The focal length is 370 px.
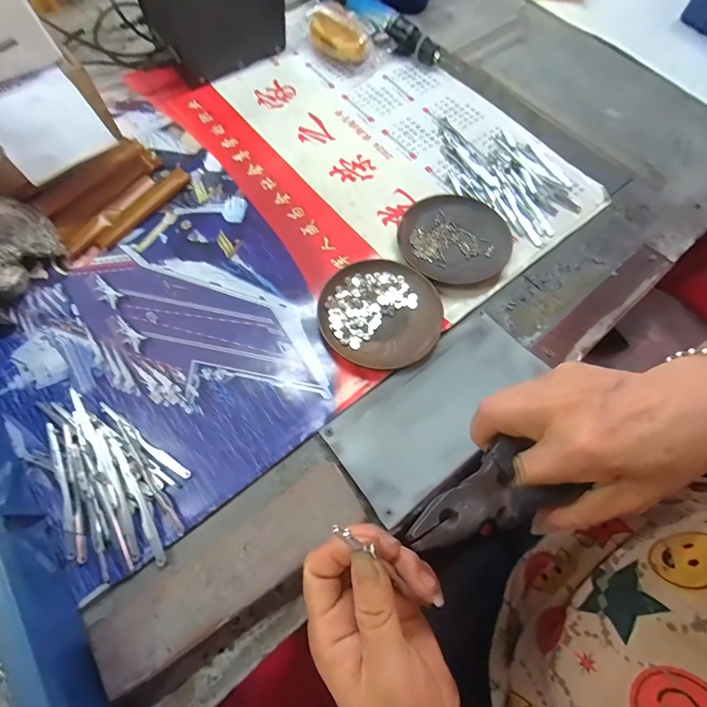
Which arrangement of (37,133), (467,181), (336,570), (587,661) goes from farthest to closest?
(467,181)
(37,133)
(587,661)
(336,570)

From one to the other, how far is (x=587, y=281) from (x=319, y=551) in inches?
14.58

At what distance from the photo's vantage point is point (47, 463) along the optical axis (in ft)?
0.974

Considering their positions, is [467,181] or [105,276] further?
[467,181]

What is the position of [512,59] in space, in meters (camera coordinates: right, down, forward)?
(0.232, -0.430, 0.543)

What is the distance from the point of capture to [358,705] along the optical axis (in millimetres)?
183

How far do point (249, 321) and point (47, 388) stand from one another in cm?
18.3

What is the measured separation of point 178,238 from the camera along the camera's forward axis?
0.397 metres

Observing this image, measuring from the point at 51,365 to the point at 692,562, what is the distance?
0.517 metres

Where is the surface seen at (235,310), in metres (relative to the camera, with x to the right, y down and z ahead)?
(-0.116, -0.042, 0.364)

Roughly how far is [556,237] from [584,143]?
180 mm

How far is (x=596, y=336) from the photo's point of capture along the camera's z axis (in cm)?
36.0

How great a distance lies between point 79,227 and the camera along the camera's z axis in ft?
1.264

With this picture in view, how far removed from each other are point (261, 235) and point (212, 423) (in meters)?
0.207

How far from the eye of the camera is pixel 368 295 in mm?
360

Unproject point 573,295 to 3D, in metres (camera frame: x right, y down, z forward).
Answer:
(0.224, -0.059, 0.380)

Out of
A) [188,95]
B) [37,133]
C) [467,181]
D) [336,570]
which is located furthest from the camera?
[188,95]

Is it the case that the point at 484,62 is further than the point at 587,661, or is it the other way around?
the point at 484,62

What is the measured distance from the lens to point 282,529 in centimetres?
26.1

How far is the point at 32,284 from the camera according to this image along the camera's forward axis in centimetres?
36.8

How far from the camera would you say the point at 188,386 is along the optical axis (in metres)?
0.333

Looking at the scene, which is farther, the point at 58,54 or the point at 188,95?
the point at 188,95

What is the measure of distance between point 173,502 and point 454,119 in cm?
54.8
